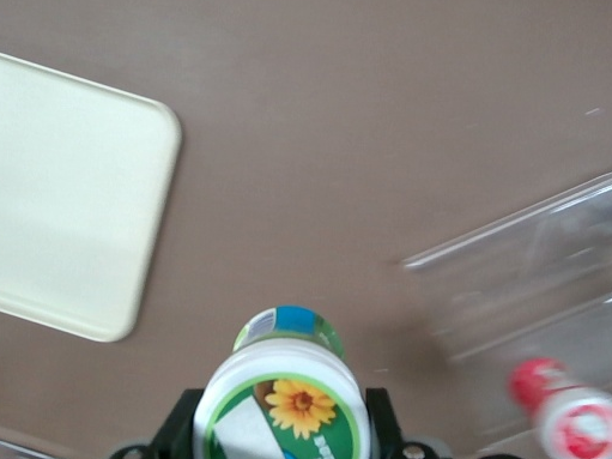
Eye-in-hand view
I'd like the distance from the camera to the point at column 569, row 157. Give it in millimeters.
Its depth is about 472 millimeters.
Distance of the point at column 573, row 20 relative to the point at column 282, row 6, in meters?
~0.292 meters
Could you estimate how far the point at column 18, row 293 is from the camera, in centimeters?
I'd estimate 51.4 centimeters.
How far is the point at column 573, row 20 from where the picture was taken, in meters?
Its depth is about 0.460 meters.
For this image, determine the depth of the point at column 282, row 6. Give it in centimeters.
47.3 centimeters, roughly.
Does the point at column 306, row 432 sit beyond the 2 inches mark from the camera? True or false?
true
